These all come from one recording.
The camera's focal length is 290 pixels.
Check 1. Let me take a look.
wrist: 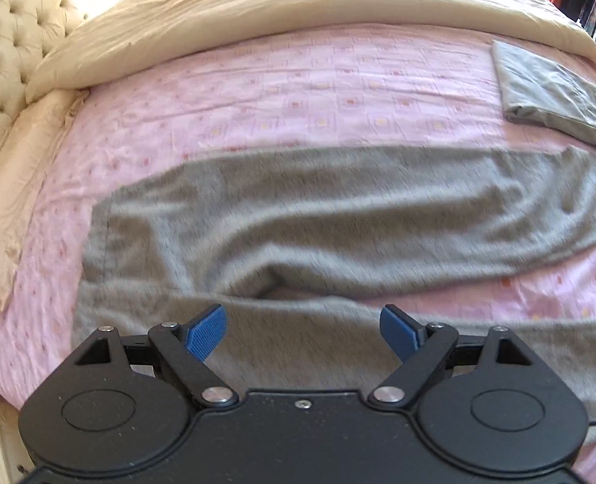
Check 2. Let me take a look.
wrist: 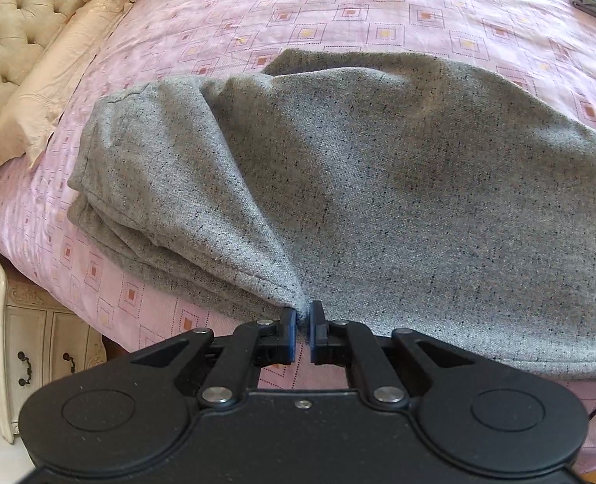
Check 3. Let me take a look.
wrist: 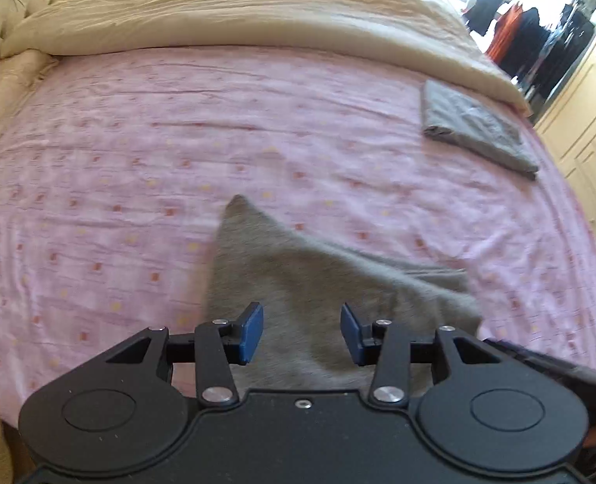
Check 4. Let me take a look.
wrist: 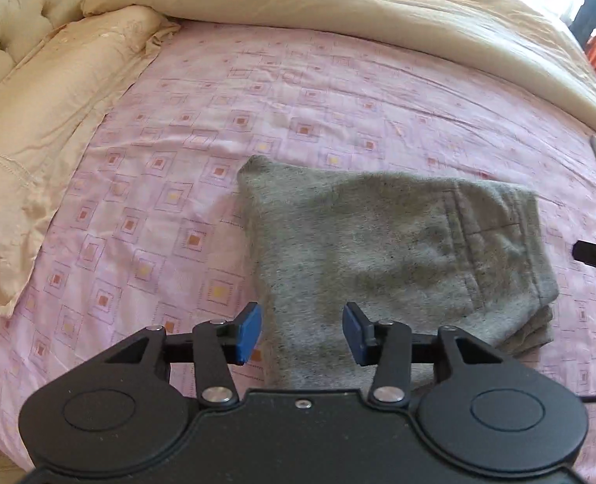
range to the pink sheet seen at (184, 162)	0.312m
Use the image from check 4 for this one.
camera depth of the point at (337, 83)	0.394m
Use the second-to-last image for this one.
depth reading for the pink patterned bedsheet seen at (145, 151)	0.385m
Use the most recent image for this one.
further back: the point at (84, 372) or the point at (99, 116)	the point at (99, 116)
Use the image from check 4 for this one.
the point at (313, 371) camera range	0.188m
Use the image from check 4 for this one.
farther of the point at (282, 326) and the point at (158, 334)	the point at (282, 326)
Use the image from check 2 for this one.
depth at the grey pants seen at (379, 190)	0.169m
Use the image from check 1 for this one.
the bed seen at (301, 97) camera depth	0.409m
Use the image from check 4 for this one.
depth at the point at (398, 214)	0.234m
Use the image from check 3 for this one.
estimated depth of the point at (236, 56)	0.567m
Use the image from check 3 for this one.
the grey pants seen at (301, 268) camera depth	0.287m
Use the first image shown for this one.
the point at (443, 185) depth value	0.308m
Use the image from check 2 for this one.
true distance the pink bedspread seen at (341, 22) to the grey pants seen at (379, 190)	0.212m
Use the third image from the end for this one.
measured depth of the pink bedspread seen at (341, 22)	0.240m
